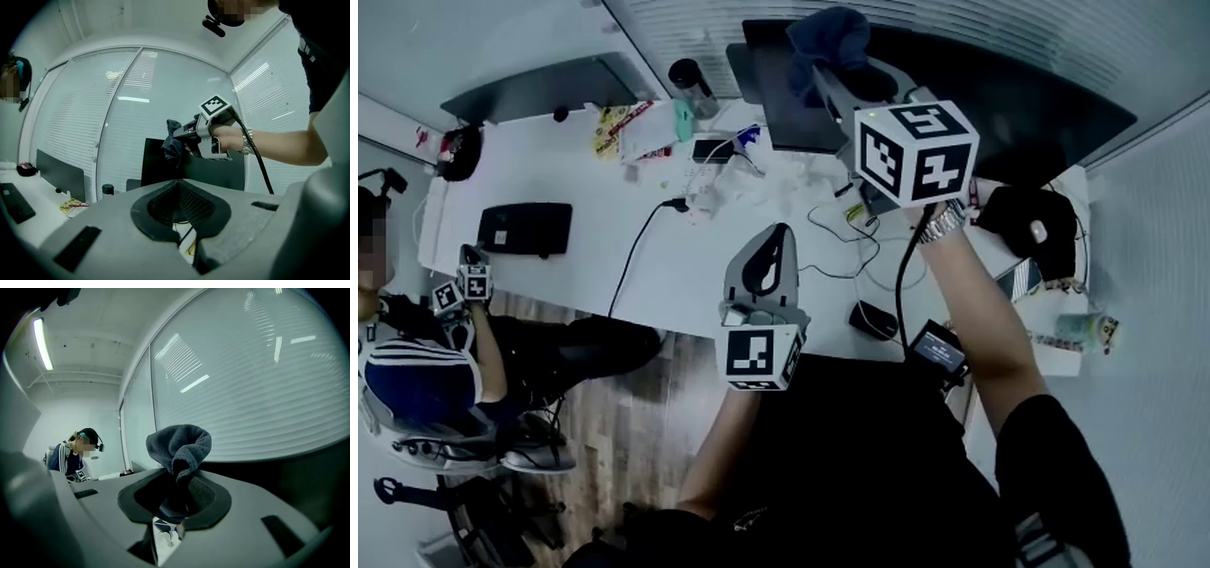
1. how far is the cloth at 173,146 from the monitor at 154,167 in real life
roughly 13.4 centimeters
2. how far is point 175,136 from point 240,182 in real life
roughly 54.8 centimeters
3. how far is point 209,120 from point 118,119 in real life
roughly 57.2 centimeters
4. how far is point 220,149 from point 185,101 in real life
roughly 57.7 centimeters
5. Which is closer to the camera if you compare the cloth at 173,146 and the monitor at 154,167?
the cloth
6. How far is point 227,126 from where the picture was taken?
roughly 18.1 centimeters
